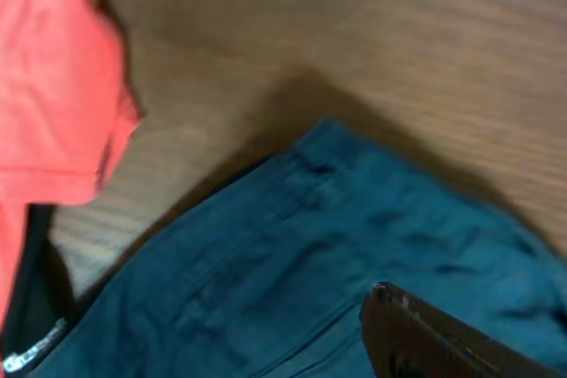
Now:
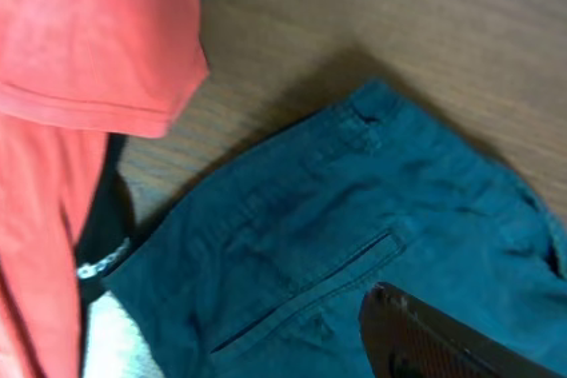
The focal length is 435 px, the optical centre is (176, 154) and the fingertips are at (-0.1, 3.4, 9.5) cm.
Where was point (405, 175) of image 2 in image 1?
[373, 230]
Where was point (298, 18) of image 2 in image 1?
[240, 48]
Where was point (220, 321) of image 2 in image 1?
out of view
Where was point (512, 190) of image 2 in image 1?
[507, 236]
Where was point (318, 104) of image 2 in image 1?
[270, 147]
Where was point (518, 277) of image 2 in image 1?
[521, 344]
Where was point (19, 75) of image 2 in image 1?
out of view
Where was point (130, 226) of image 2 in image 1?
[65, 303]
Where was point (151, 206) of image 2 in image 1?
[91, 276]
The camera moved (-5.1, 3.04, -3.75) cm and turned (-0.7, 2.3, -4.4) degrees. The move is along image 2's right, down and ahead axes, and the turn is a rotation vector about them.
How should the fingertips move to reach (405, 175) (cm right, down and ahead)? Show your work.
In image 1: (373, 230)
Lens distortion: small
Corrected for the turn = (373, 230) rotated by (0.7, -2.3, 4.4) degrees = (346, 237)
Shift in y = 237 - 175 = 62 px
Pixels from centre = 237 - 154 = 83 px
Depth = (focal length · move down - pixels from centre · move ahead) / shift = (435 · 3.04 - 83 · (-3.75)) / 62 = (1322.4 - (-311.25)) / 62 = 1633.65 / 62 = 26.3 cm
Right of the camera ≈ 14.0 cm
Down from the camera ≈ 1.3 cm
From the fingertips = (right, down, depth) - fingertips = (14.0, 1.3, 26.3) - (-0.1, 3.4, 9.5) = (14.1, -2.1, 16.8) cm
Between the fingers? no
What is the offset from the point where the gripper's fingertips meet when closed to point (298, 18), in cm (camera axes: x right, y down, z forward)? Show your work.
In image 1: (240, 48)
Lens distortion: small
Corrected for the turn = (240, 48) rotated by (0.7, -2.3, 4.4) degrees = (231, 48)
Shift in x = 231 - 298 = -67 px
Pixels from centre = 231 - 176 = 55 px
Depth = (focal length · move right - pixels from centre · move ahead) / shift = (435 · (-5.1) - 55 · (-3.75)) / (-67) = (-2218.5 - (-206.25)) / (-67) = -2012.25 / (-67) = 30.0 cm
Right of the camera = (x - centre x) · depth / focal length = (298 - 176) · 30.0 / 435 = 8.4 cm
Down from the camera = (y - centre y) · depth / focal length = (18 - 154) · 30.0 / 435 = -9.4 cm
From the fingertips = (right, down, depth) - fingertips = (8.4, -9.4, 30.0) - (-0.1, 3.4, 9.5) = (8.5, -12.8, 20.5) cm
Between the fingers? no
